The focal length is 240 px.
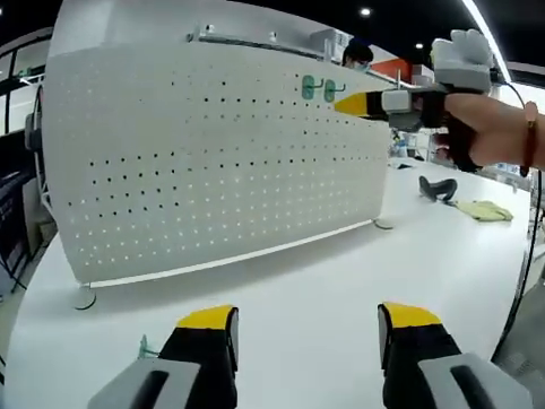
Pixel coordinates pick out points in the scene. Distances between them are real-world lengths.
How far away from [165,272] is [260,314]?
18.6 cm

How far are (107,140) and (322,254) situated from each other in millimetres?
427

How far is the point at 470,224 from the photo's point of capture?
0.563m

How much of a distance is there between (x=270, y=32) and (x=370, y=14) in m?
1.664

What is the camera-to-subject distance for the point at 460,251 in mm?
428

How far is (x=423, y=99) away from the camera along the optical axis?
0.608 ft

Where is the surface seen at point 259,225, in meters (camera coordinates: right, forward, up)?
(-0.024, 0.439, -0.038)

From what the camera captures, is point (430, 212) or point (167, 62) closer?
point (167, 62)

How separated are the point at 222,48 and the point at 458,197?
1066 millimetres

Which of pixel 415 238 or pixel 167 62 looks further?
pixel 415 238

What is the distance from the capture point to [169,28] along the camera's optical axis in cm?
196.8

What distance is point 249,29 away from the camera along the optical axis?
239.9cm

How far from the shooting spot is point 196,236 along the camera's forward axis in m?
0.387

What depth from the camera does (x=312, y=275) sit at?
0.398 metres

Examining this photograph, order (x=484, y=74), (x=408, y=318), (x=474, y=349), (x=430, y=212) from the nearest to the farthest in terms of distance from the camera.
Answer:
(x=408, y=318) → (x=484, y=74) → (x=474, y=349) → (x=430, y=212)

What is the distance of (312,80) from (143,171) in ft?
1.058

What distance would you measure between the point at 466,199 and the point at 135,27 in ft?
10.646

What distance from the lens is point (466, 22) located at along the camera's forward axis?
6.105 ft

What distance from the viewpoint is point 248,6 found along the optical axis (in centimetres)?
227.3

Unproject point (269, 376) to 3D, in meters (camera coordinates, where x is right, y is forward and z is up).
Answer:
(-0.010, 0.215, -0.190)

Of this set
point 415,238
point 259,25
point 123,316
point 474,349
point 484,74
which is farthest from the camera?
point 259,25

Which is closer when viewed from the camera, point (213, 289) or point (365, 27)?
point (213, 289)

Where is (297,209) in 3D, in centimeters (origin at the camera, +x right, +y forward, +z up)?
(5.0, 46.9, -1.0)
